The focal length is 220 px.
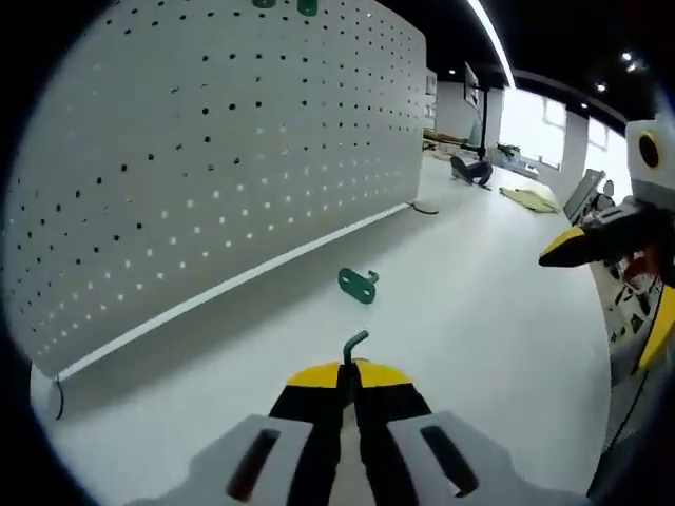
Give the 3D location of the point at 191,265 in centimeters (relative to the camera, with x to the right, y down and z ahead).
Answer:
(-14.6, 0.6, 17.6)

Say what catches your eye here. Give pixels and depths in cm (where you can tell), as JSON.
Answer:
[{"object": "thin green hook", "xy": [349, 346]}, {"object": "small green mounting plate", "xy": [359, 285], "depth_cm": 20.4}]

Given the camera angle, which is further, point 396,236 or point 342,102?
point 396,236

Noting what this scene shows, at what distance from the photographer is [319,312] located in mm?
195

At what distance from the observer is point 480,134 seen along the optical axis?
4.744 ft

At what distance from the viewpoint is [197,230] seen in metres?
0.169

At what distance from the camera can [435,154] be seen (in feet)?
4.147

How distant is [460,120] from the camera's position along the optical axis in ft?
11.823

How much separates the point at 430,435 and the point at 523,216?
60.9cm

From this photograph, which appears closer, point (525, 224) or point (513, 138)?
point (525, 224)

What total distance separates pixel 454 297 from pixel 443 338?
0.189ft

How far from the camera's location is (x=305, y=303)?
8.07 inches

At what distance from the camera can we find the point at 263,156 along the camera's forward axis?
0.185m

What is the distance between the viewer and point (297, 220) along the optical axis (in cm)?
25.1

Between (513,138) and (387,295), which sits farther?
(513,138)

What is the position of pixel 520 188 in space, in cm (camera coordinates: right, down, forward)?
(79.2, -31.9, 73.7)

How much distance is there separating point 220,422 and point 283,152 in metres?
0.238
